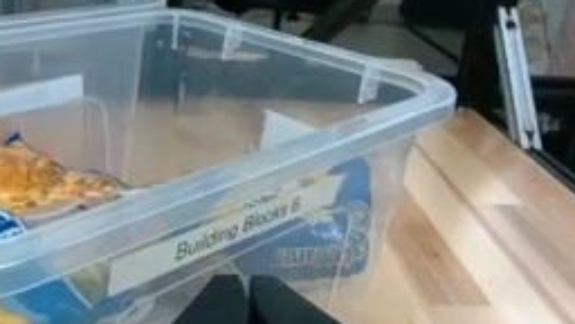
Query: need distance pixel (481, 91) to pixel (450, 262)
Give it in millimetres. Number only.
Result: 355
Query: Estimate the distance from the camera to pixel (248, 118). Give it in millimetres. Number only.
Result: 409
Query: How far is pixel (481, 91) from me, looking through this camera, in millimetres? Number only.
Result: 831
Query: Give me the depth of pixel (457, 221). Give it in millimetres. Number only.
Result: 587
Query: Which would the camera see as farther away: pixel (562, 16) or pixel (457, 167)?
Result: pixel (562, 16)
Query: Depth estimate for pixel (333, 14), please. Give it in millimetres. Number only.
Result: 756
